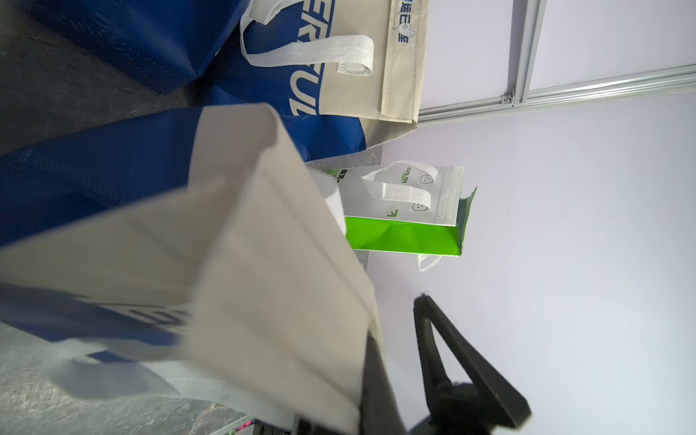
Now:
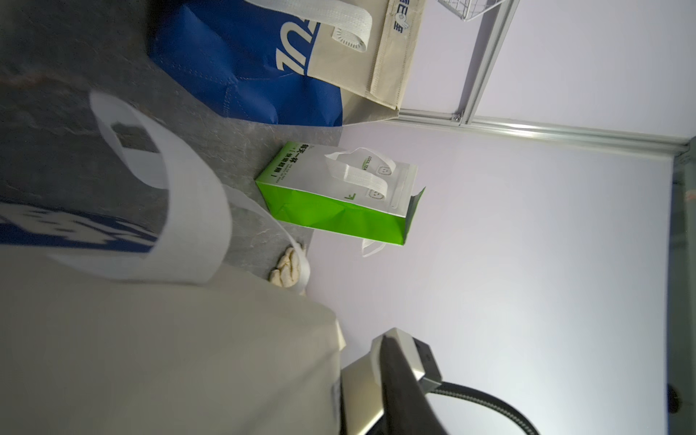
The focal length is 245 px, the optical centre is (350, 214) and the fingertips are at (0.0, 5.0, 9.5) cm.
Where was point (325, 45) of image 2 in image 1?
[332, 81]
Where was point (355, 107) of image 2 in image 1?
[374, 128]
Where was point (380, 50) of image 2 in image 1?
[386, 67]
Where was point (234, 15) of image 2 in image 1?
[251, 80]
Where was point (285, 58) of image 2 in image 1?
[298, 105]
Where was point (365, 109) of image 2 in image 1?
[384, 128]
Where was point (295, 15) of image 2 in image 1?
[300, 64]
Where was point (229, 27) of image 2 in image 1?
[249, 91]
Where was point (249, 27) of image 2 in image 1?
[263, 86]
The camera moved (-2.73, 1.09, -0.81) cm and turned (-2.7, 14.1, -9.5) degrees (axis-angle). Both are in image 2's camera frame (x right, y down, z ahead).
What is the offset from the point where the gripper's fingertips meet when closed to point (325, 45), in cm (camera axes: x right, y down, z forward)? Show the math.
Same point in image 1: (332, 81)
Lens distortion: small
Without the rotation = (332, 81) rotated by (2.7, -14.1, 9.5) degrees = (293, 54)
Disparity in x = 293 - 325 = -32 px
Pixels from centre = 293 - 350 = -57 px
Depth = (focal length * move right - pixels from centre * move ahead) / disparity = (245 * (-2.73) - (-57) * (-0.81)) / (-32) = (-668.85 - 46.17) / (-32) = -715.02 / (-32) = 22.3 cm
Right of the camera: about -2.3 cm
Down from the camera: about -14.4 cm
Offset = (right, down, depth) - fingertips = (-2.3, -14.4, 22.3) - (0.0, 5.0, 9.5) = (-2.3, -19.4, 12.8) cm
Between the fingers? no
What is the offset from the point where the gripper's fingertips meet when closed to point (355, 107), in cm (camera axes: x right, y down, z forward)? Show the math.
Same point in image 1: (374, 128)
Lens distortion: small
Without the rotation = (374, 128) rotated by (2.7, -14.1, 9.5) degrees = (329, 115)
Disparity in x = 329 - 355 = -26 px
Pixels from centre = 329 - 350 = -21 px
Depth = (focal length * move right - pixels from centre * move ahead) / disparity = (245 * (-2.73) - (-21) * (-0.81)) / (-26) = (-668.85 - 17.01) / (-26) = -685.86 / (-26) = 26.4 cm
Right of the camera: about 0.5 cm
Down from the camera: about -10.8 cm
Offset = (right, down, depth) - fingertips = (0.5, -10.8, 26.4) - (0.0, 5.0, 9.5) = (0.5, -15.8, 16.9) cm
Between the fingers? no
